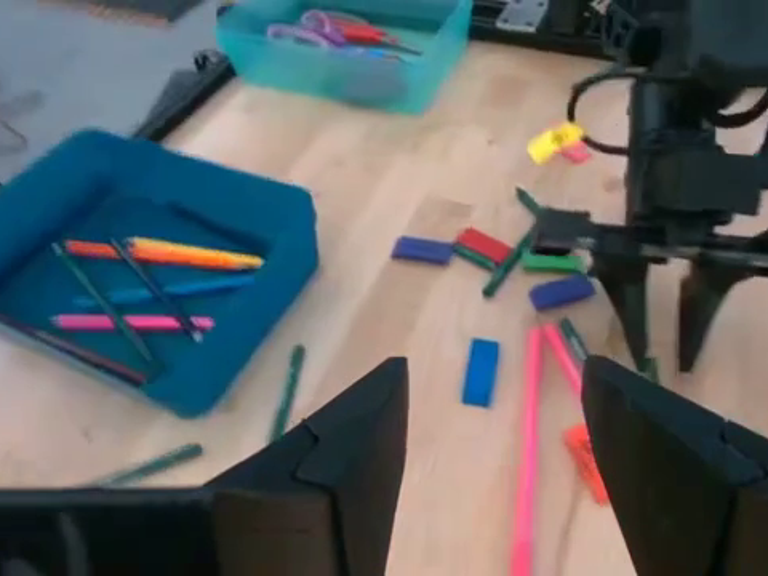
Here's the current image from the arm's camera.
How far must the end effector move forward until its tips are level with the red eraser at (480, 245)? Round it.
around 33 cm

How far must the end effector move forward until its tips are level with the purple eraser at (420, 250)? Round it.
around 33 cm

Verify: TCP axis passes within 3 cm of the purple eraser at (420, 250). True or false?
false

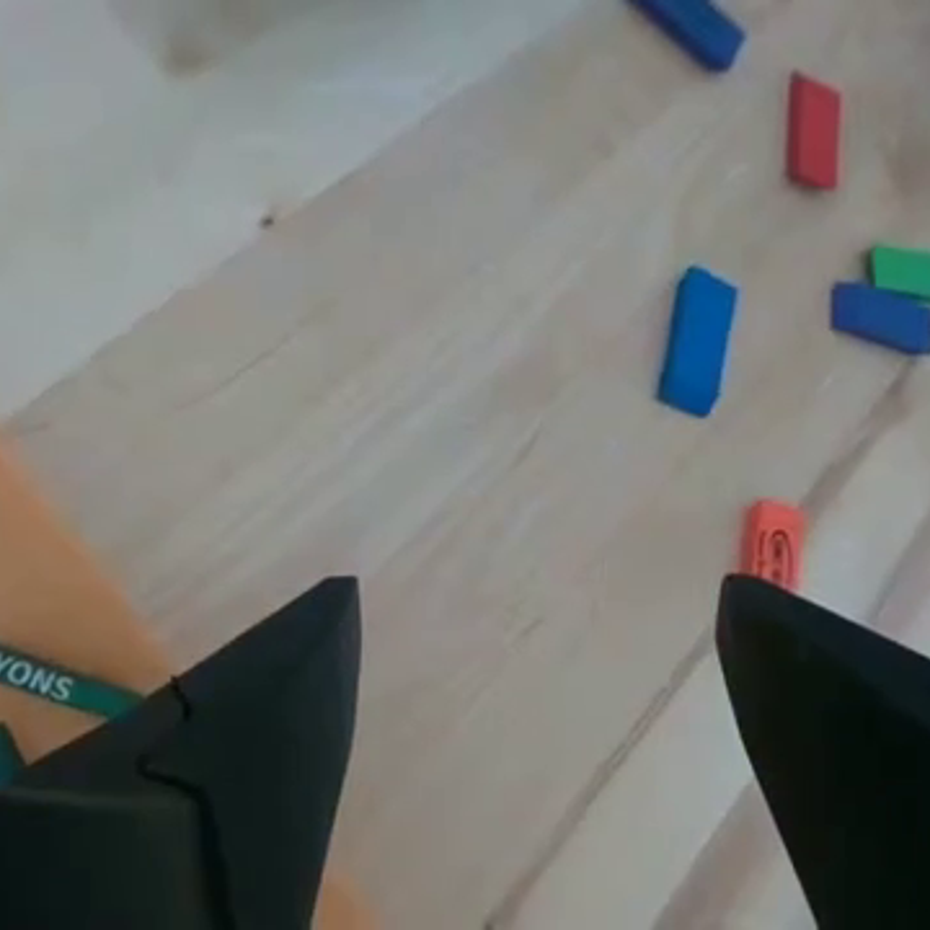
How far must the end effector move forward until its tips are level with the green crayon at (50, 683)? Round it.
around 7 cm

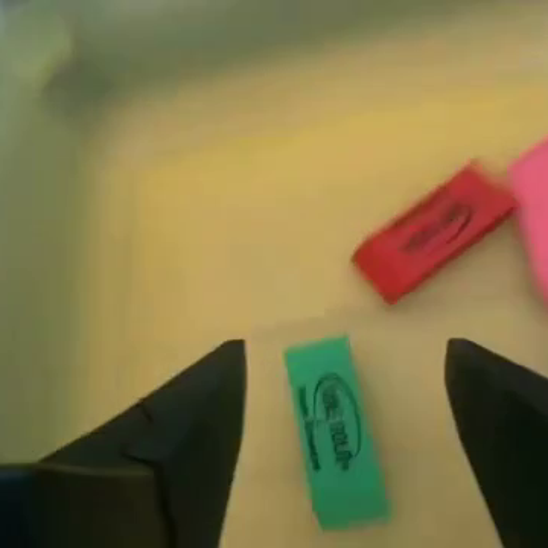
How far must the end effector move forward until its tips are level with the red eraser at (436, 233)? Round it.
around 5 cm

